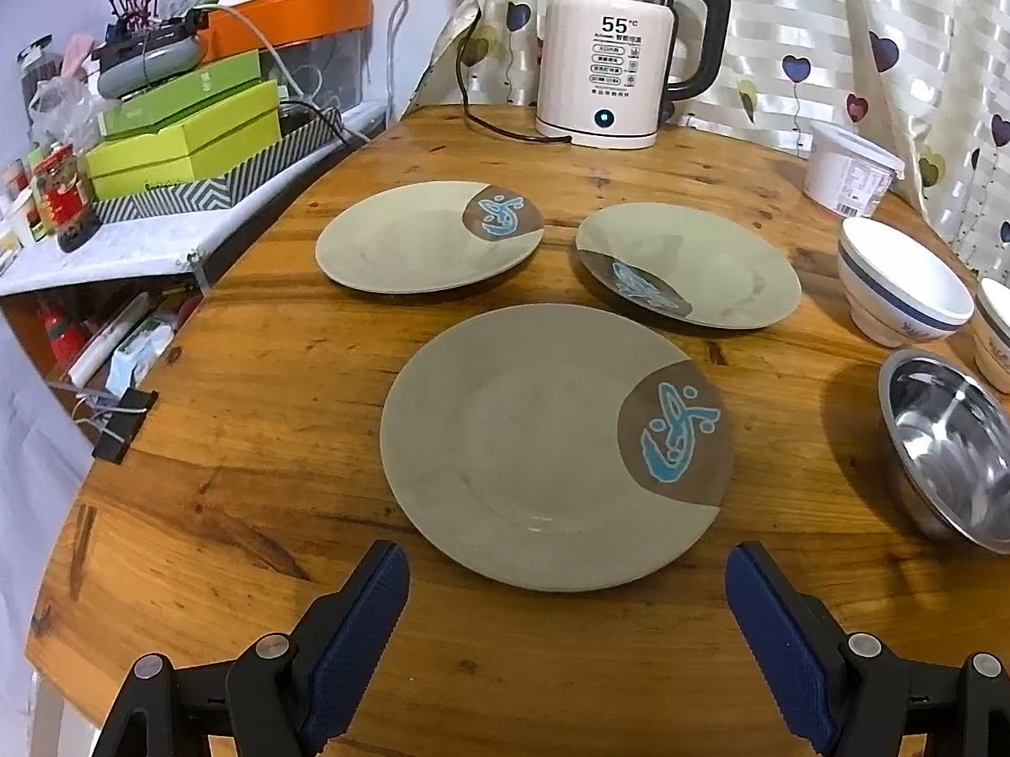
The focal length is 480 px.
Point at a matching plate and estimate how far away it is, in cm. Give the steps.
Position in the image: (555, 444)
Edge pixels: (380, 447), (732, 447)
Apparent size = 732 − 380 = 352 px
Physical size ≈ 14.7 cm
Depth = focal length × physical size / apparent size = 480 × 14.7 / 352 = 20.0 cm
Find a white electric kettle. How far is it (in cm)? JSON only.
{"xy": [611, 19], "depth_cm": 35.0}
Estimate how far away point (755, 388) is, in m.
0.241
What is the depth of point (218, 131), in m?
0.324
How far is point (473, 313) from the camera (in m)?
0.259
